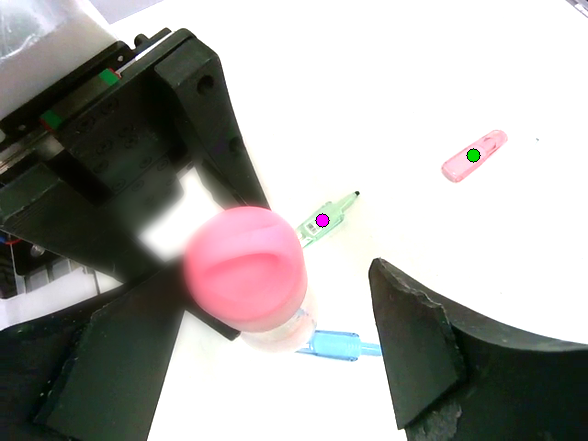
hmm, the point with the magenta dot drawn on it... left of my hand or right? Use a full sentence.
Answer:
Compared with the jaws, the point with the magenta dot drawn on it is off to the right.
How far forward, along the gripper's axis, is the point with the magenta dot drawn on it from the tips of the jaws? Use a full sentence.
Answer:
Ignoring sideways offset, the point with the magenta dot drawn on it is ahead of the fingertips along the gripper's pointing direction by 17 cm.
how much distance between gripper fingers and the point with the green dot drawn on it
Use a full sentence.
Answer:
Distance from the claw tips to the point with the green dot drawn on it is estimated at 34 cm.
